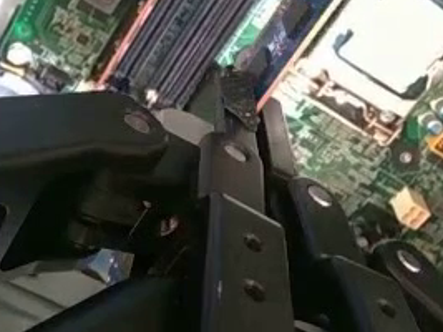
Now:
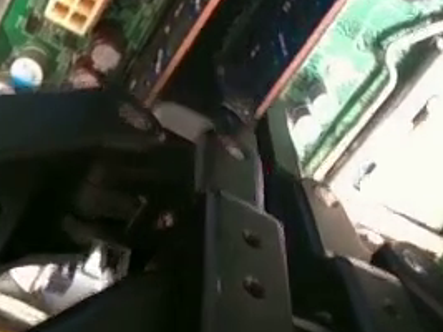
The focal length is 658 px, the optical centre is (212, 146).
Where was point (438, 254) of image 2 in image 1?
[402, 117]
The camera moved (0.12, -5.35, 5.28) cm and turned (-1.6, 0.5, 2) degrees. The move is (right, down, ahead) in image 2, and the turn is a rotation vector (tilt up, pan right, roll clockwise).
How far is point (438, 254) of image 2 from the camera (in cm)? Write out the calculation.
Match in image 1: (402, 117)
Lens distortion: small
Without the rotation = (402, 117) rotated by (1.6, -0.5, -2) degrees = (395, 92)
Disparity in y = 92 - 254 = -162 px
Pixels from centre = 92 - 146 = -54 px
Depth = (focal length * move down - pixels from centre * move ahead) / disparity = (658 * (-5.35) - (-54) * 5.28) / (-162) = (-3520.3 - (-285.12)) / (-162) = -3235.18 / (-162) = 20.0 cm
